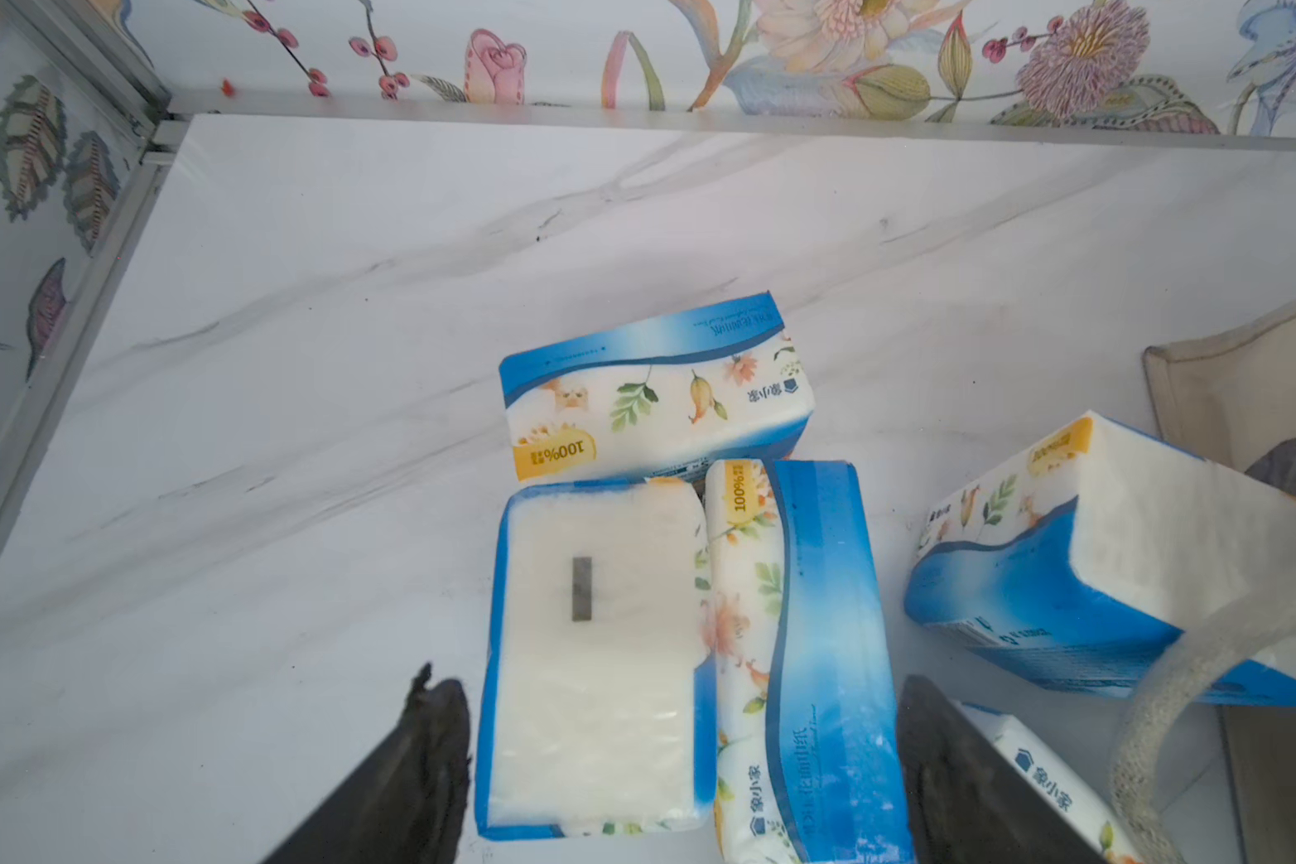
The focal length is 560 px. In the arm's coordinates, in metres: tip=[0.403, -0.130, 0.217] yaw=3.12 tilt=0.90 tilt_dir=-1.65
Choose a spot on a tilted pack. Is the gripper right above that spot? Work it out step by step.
Tilted pack: pixel (1103, 567)
Going straight down, the gripper lands at: (671, 693)
Offset right in the image ≈ 0.142 m
Offset up in the image ≈ 0.033 m
Image right, in the arm's axes = (cos(yaw), sin(yaw)) = (cos(3.12), sin(3.12)) = (-1.000, 0.022)
Image up, in the arm's axes = (-sin(yaw), cos(yaw)) = (-0.022, -1.000)
Move = offset right × image right + offset up × image up = 0.142 × (-1.000, 0.022) + 0.033 × (-0.022, -1.000) = (-0.143, -0.030) m
Target = tip + move = (0.403, -0.130) + (-0.143, -0.030) = (0.260, -0.160) m
Distance to move = √((-0.143)² + (-0.030)²) = 0.146 m
Lined up (within 0.02 m)? 0.146 ≥ 0.02, so no
